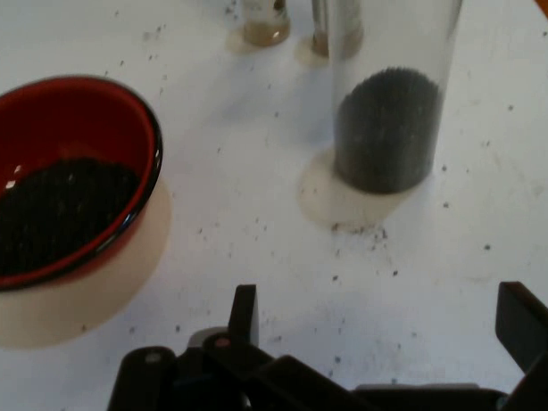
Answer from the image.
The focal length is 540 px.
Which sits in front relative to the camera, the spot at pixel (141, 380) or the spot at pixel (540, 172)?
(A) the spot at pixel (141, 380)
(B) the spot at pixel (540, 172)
A
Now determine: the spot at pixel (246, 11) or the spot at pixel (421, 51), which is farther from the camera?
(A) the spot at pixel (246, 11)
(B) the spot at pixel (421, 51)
A
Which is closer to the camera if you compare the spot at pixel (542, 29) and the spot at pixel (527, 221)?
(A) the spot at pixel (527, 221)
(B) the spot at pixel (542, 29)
A
